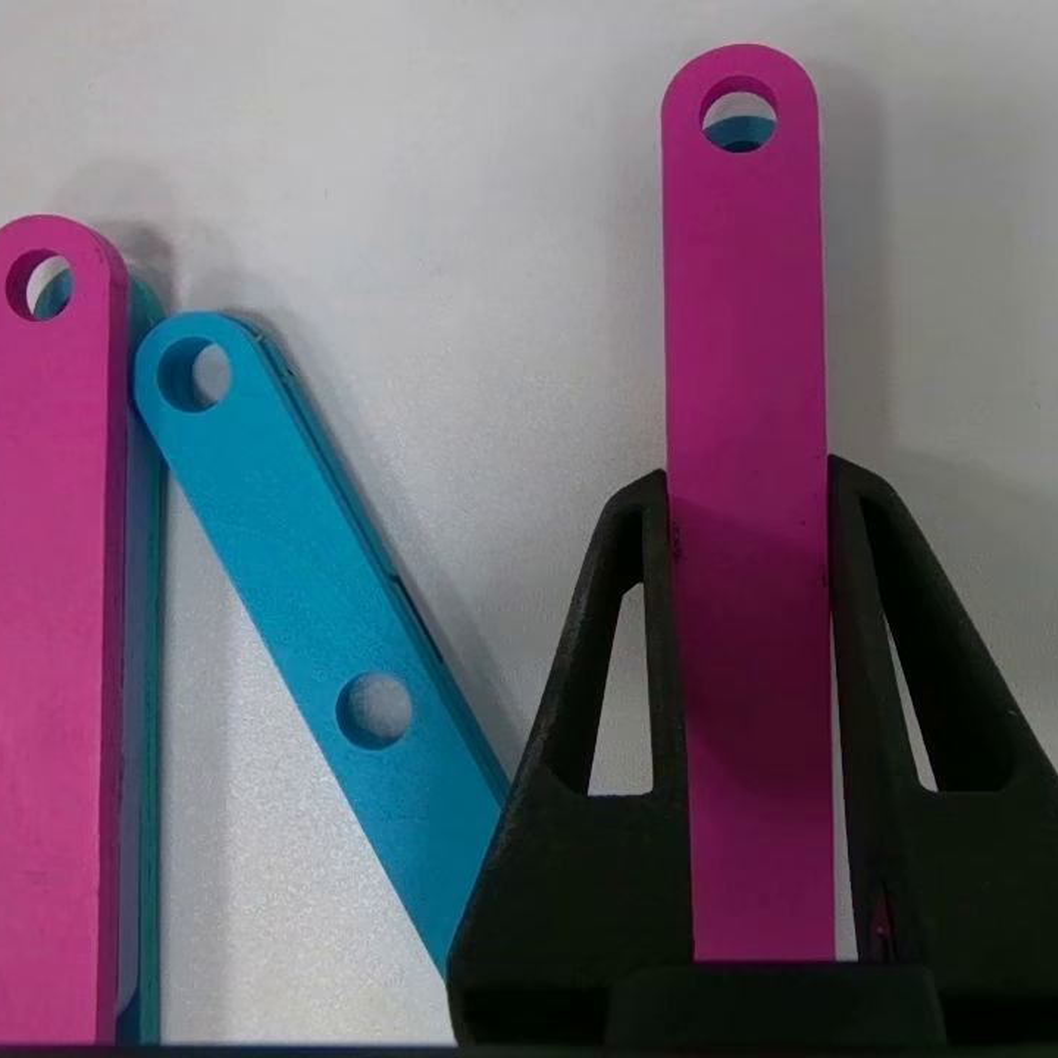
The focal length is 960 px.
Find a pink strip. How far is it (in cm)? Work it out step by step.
Pixel: (745, 343)
Edges: (671, 504), (825, 502)
Size in pixels = √((825 − 671)² + (504 − 502)²) = 154 px
Actual size ≈ 1.9 cm
Depth = focal length × actual size / size in pixels = 960 × 1.9 / 154 = 11.8 cm
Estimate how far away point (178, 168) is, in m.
0.136
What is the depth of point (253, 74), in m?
0.136
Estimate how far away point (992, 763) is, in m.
0.087
